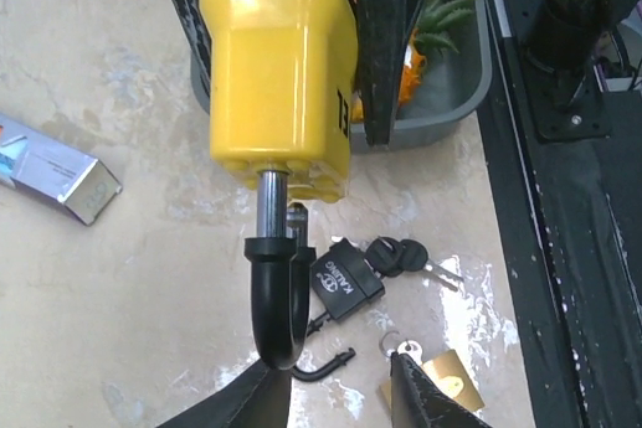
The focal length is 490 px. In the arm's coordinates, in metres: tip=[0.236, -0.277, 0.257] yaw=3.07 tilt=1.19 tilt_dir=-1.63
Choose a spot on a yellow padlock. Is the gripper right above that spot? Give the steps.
Yellow padlock: at (286, 46)
Going straight down, the gripper lands at: (363, 423)
Error right in the picture ≈ -0.004 m
Error up in the picture ≈ 0.045 m
Picture right, in the arm's axes = (cos(yaw), sin(yaw)) = (cos(3.07), sin(3.07)) = (-0.997, 0.072)
Picture up, in the arm's axes = (-sin(yaw), cos(yaw)) = (-0.072, -0.997)
Move = error right × picture right + error up × picture up = -0.004 × (-0.997, 0.072) + 0.045 × (-0.072, -0.997) = (0.001, -0.045) m
Goal = tip + move = (0.236, -0.277) + (0.001, -0.045) = (0.237, -0.322) m
Distance to move = √(0.001² + (-0.045)²) = 0.045 m
Lined up (within 0.02 m)? 0.045 ≥ 0.02, so no
